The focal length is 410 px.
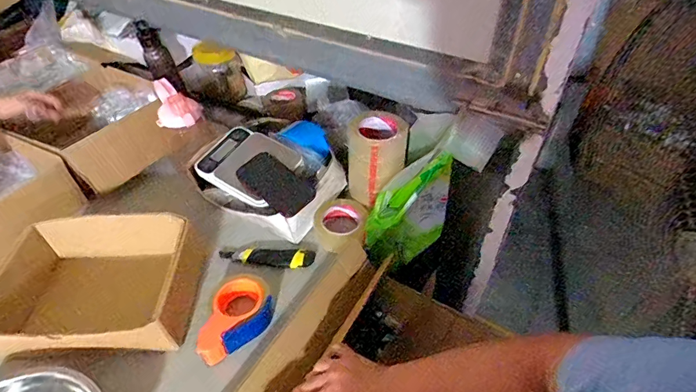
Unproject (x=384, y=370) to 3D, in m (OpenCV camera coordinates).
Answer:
(0.048, 0.232, 0.542)

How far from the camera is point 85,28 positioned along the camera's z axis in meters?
1.288

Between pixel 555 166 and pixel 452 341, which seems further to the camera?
pixel 452 341

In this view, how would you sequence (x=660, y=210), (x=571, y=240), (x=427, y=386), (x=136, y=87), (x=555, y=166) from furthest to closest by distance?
(x=136, y=87) > (x=571, y=240) > (x=555, y=166) > (x=660, y=210) > (x=427, y=386)

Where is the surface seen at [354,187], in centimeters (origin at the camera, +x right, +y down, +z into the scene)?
(1.4, -1.9, 86.9)

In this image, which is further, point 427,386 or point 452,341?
point 452,341

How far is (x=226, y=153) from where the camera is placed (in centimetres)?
87.9

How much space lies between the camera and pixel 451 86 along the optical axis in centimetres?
65.3

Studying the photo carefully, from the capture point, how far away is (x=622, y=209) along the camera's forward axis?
2.086 ft

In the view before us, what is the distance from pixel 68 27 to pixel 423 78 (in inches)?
49.89

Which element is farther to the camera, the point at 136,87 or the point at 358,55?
the point at 136,87

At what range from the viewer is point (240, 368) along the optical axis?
2.148ft

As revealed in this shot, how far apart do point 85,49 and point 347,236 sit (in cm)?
107.2

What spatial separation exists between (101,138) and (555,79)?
0.927m

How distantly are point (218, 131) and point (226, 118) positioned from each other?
0.362 ft

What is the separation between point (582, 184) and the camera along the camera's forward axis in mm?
651

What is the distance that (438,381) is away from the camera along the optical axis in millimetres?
505

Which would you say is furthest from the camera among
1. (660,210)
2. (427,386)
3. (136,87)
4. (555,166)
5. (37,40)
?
(37,40)

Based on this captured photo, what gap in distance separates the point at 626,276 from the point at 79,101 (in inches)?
54.17

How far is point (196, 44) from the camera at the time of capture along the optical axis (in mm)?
1168

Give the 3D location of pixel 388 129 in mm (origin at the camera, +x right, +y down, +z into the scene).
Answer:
(80, -132, 811)

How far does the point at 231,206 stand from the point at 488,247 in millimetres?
542

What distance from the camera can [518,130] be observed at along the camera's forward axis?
64.6cm
